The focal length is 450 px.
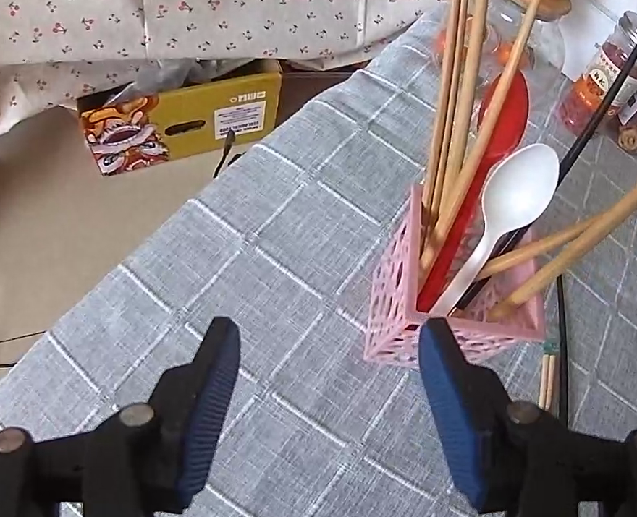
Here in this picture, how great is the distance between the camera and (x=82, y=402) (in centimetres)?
24.2

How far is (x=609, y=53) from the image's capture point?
13.18 inches

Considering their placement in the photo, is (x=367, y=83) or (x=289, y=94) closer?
(x=367, y=83)

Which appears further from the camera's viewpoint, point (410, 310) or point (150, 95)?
point (150, 95)

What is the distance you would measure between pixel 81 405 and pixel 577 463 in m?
0.268

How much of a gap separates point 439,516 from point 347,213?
0.226 meters

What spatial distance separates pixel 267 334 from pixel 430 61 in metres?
0.326

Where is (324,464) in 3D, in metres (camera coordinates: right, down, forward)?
(0.003, 0.127, 0.253)

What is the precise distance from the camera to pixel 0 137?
59.1 centimetres

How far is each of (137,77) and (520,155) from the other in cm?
46.3

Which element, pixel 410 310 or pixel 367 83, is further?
pixel 367 83

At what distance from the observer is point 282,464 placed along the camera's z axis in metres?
0.250

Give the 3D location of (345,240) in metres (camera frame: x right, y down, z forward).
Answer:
(0.019, -0.013, 0.321)

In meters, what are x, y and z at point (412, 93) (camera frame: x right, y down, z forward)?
(0.090, -0.157, 0.398)

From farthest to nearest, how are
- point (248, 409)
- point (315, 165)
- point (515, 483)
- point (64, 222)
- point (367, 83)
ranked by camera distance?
point (64, 222), point (367, 83), point (315, 165), point (248, 409), point (515, 483)

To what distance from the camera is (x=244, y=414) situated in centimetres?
25.9

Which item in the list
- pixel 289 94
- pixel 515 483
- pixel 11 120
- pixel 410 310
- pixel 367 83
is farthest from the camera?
pixel 289 94

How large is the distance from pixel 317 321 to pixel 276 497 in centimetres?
11.8

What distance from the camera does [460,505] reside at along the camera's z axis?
0.829 ft

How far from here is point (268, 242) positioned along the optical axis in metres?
0.309

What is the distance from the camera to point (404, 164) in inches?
14.12

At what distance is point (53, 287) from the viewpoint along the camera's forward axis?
524mm
